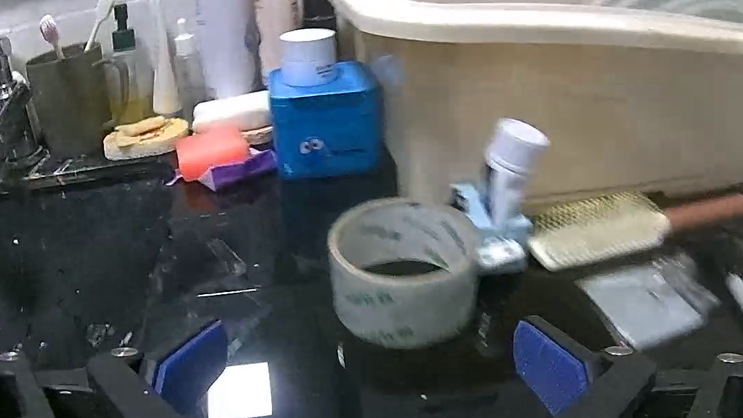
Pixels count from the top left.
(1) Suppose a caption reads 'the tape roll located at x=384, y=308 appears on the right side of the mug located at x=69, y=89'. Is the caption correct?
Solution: yes
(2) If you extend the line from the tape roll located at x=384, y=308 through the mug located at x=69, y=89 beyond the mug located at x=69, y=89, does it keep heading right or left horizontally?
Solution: left
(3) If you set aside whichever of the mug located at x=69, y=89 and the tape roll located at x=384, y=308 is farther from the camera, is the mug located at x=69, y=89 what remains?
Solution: no
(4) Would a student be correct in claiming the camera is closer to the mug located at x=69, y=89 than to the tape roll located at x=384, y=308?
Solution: no
